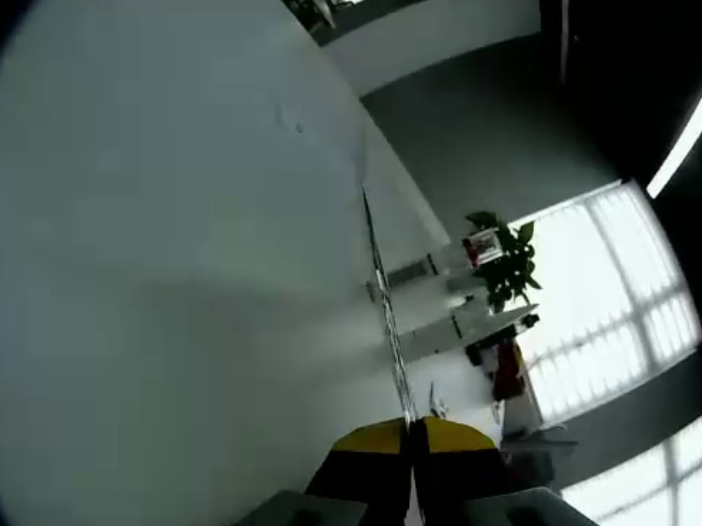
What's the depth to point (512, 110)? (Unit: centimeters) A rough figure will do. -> Depth: 247 cm.
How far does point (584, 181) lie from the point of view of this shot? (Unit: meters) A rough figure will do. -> Close to 1.99 m.
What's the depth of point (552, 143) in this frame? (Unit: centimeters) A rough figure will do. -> Close to 220 cm.
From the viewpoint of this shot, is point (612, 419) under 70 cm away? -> no
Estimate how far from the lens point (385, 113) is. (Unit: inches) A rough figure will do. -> Somewhere near 125 in.
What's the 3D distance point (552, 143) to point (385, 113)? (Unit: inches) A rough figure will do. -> Looks like 73 in.
